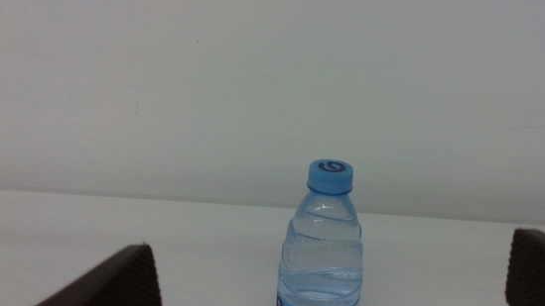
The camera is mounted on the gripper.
(1) how far to the bottle from the fingertips
Measure in inches.
Solution: 9.2
